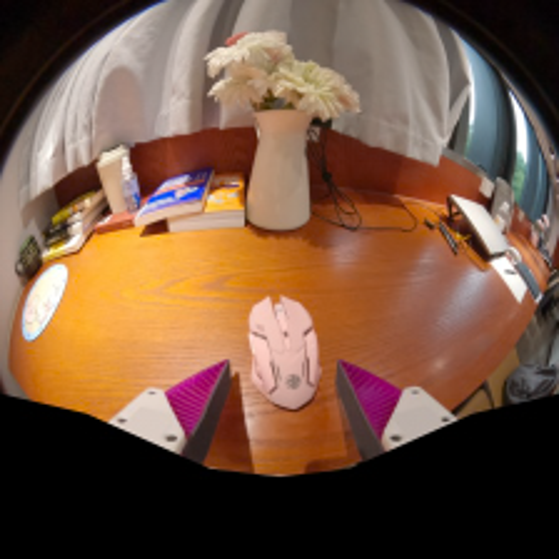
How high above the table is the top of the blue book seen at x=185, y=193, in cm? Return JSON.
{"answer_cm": 6.2}
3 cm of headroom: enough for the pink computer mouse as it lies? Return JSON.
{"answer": false}
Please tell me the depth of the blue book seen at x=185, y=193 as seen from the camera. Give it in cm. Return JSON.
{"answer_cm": 37.8}
